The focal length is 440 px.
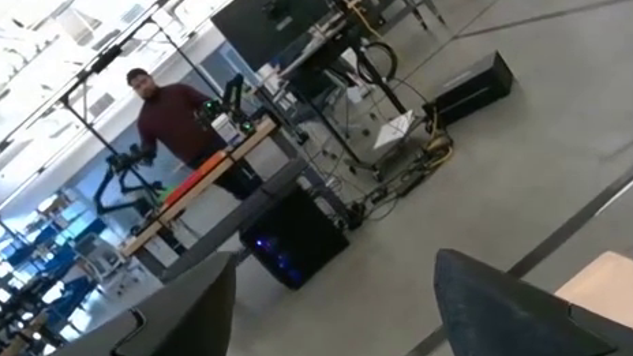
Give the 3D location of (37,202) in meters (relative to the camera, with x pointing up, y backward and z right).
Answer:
(-0.236, -4.177, -2.700)

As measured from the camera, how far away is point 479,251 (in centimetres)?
195.9

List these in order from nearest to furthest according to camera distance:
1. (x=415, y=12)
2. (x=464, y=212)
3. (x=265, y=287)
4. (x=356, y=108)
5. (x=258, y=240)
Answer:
(x=464, y=212)
(x=258, y=240)
(x=265, y=287)
(x=356, y=108)
(x=415, y=12)

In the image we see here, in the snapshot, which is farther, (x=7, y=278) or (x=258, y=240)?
(x=7, y=278)

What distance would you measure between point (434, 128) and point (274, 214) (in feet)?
4.18

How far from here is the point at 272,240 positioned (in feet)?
8.97

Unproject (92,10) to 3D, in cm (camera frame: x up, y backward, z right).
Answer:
(156.1, -412.8, -209.2)

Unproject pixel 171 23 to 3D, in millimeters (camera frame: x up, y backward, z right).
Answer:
(1415, -4109, -1339)

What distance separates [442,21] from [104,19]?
3524 mm

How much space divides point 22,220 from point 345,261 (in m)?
3.32

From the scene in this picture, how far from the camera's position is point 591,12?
321.1 cm

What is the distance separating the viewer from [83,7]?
4112 mm

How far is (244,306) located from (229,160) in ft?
3.50

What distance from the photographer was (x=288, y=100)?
11.046 feet

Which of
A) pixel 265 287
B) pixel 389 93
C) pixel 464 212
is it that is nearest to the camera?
pixel 464 212

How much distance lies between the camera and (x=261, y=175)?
330.8 cm

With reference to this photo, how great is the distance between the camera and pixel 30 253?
4.03 m

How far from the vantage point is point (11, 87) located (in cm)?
408.3

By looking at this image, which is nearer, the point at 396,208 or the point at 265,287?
the point at 396,208

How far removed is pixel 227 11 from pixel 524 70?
206.3 centimetres

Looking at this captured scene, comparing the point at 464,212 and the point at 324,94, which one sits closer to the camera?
the point at 464,212

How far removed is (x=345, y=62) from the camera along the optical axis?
325.7 centimetres

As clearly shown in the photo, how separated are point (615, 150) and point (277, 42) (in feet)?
6.37
